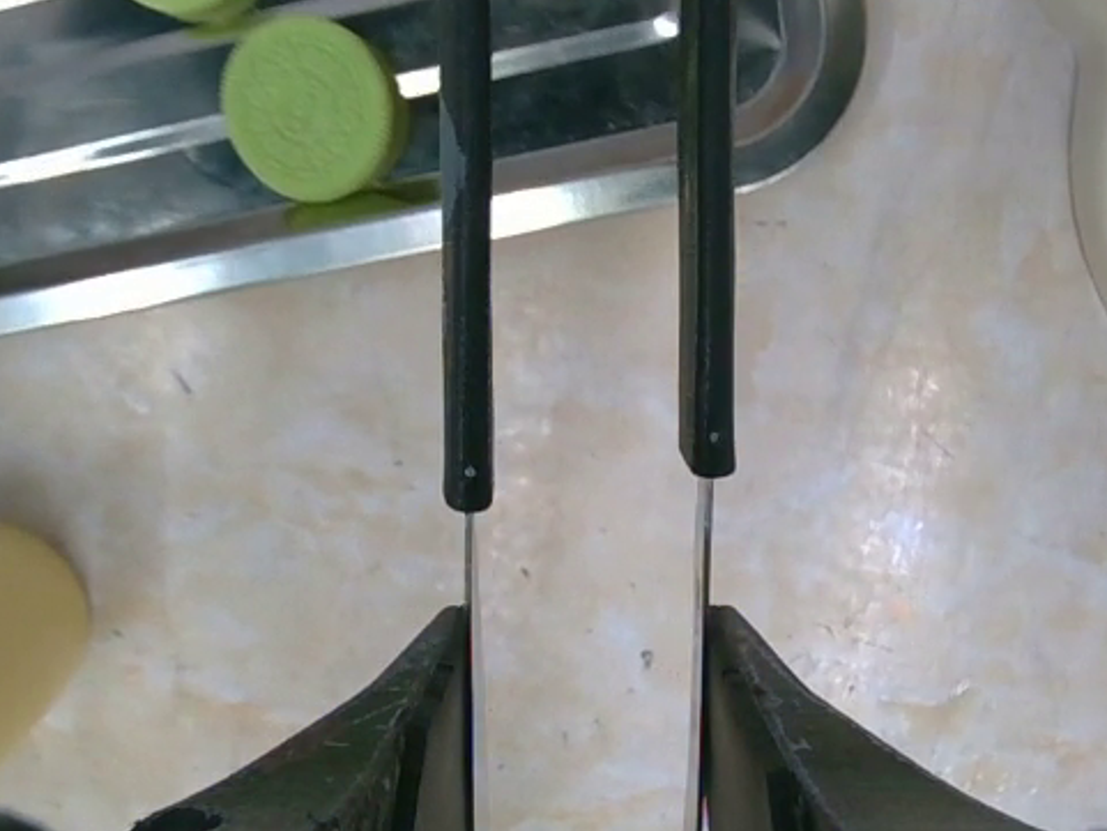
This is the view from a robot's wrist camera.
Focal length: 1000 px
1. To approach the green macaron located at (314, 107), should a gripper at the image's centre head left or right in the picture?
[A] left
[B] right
[A] left
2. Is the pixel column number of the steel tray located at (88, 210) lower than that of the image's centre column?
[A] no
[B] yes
[B] yes
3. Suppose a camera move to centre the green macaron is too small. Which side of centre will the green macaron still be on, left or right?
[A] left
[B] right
[A] left
